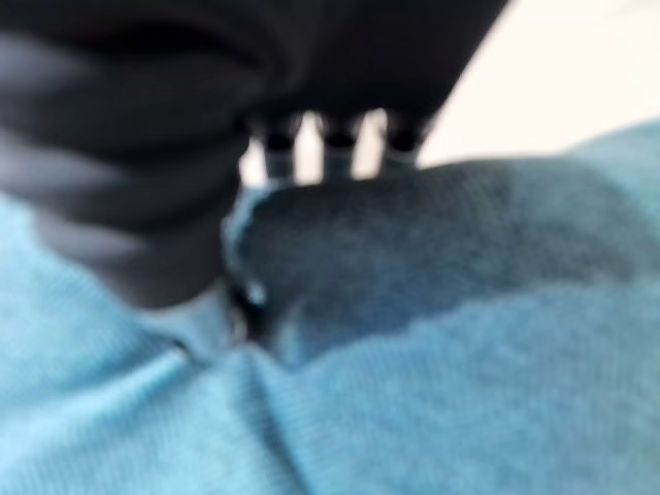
- Could you estimate how far point (44, 403) is from the camera? Reply in plain English.
- Depth: 9.6 cm.
- What's the camera's distance to point (158, 257)? Reply in plain English.
- Around 6.3 cm.
- Depth estimate for point (312, 300), please. Reply in plain English.
- The depth is 9.9 cm.
- Is point (488, 240) less than 20 cm away from where the picture was taken? Yes or no?
- Yes.
- Let me know whether point (339, 354) is farther from the camera than 5 cm. Yes or no?
- Yes.
- How much distance separates the camera from point (159, 183)? Reply in plain English.
- It's 5.1 cm away.
- Please report the distance between the lens and point (415, 417). Reply in plain English.
- 9.0 cm, roughly.
